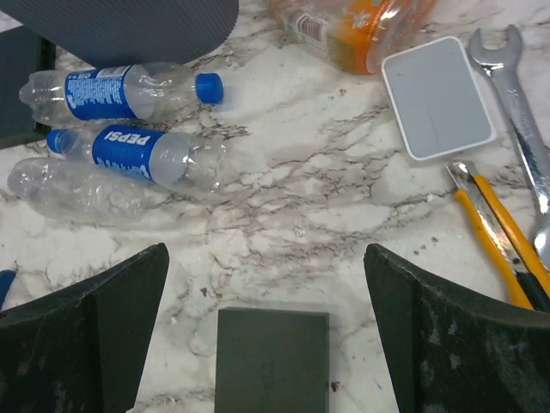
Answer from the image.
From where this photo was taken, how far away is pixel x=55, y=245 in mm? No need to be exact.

~405 mm

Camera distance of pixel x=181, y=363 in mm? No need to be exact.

~337 mm

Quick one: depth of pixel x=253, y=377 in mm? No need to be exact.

~291 mm

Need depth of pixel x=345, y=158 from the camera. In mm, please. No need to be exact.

~324 mm

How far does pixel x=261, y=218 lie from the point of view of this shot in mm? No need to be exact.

~338 mm

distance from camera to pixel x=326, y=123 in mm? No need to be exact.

~335 mm

